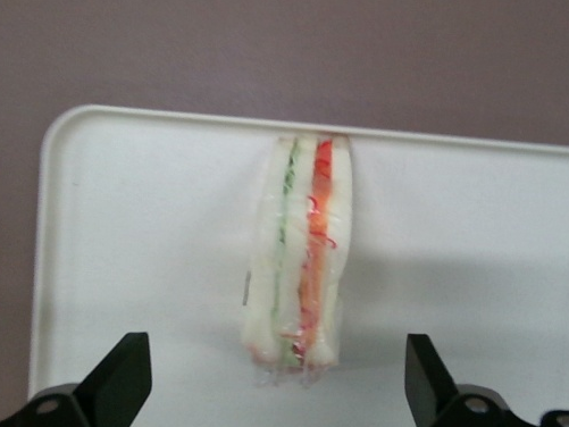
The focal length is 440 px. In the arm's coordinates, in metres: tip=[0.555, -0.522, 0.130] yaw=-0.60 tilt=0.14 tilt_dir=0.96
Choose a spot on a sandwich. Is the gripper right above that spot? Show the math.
Sandwich: at (299, 262)
Spot straight below the gripper: (290, 295)
Offset right in the image ≈ 0.005 m
Offset up in the image ≈ 0.016 m
Image right, in the arm's axes = (cos(yaw), sin(yaw)) = (cos(-0.60), sin(-0.60)) = (0.825, -0.565)
Image up, in the arm's axes = (-sin(yaw), cos(yaw)) = (0.565, 0.825)
Move = offset right * image right + offset up * image up = 0.005 * (0.825, -0.565) + 0.016 * (0.565, 0.825) = (0.013, 0.010) m
New position = tip + move = (0.555, -0.522) + (0.013, 0.010) = (0.568, -0.512) m
Length of the move = sqrt(0.013^2 + 0.010^2) = 0.016 m
Lined up (within 0.02 m)? 0.016 < 0.02, so yes
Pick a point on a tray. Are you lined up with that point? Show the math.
Tray: at (493, 262)
Spot straight below the gripper: (290, 295)
Offset right in the image ≈ 0.133 m
Offset up in the image ≈ 0.005 m
Image right, in the arm's axes = (cos(yaw), sin(yaw)) = (cos(-0.60), sin(-0.60)) = (0.825, -0.565)
Image up, in the arm's axes = (-sin(yaw), cos(yaw)) = (0.565, 0.825)
Move = offset right * image right + offset up * image up = 0.133 * (0.825, -0.565) + 0.005 * (0.565, 0.825) = (0.113, -0.071) m
New position = tip + move = (0.555, -0.522) + (0.113, -0.071) = (0.668, -0.593) m
Length of the move = sqrt(0.113^2 + (-0.071)^2) = 0.133 m
Lined up (within 0.02 m)? 0.133 >= 0.02, so no
